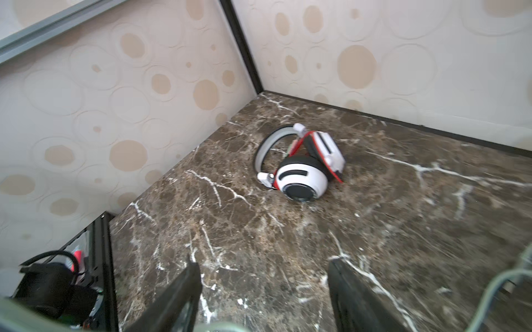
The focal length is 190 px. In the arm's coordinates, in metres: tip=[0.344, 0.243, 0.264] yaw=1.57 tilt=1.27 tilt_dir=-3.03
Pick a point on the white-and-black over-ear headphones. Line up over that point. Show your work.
White-and-black over-ear headphones: at (302, 175)
Where the gripper would land: (323, 329)
Error right in the image: about 0.016 m (measured in the arm's xy plane; from this camera angle, the point appears left of the landing spot)
Error up in the image: about 0.189 m
Image right, in the arm's axes = (cos(yaw), sin(yaw)) = (cos(1.57), sin(1.57)) = (0.001, 1.000)
Image up, in the arm's axes = (-sin(yaw), cos(yaw)) = (-1.000, 0.001)
Move = error right * image right + error up * image up = 0.016 * (0.001, 1.000) + 0.189 * (-1.000, 0.001) = (-0.189, 0.016) m
New position = tip + move = (0.344, 0.243) + (-0.189, 0.016) = (0.155, 0.259) m
Length of the move = sqrt((-0.189)^2 + 0.016^2) = 0.190 m
Lined up before moving (within 0.02 m)? 0.190 >= 0.02, so no
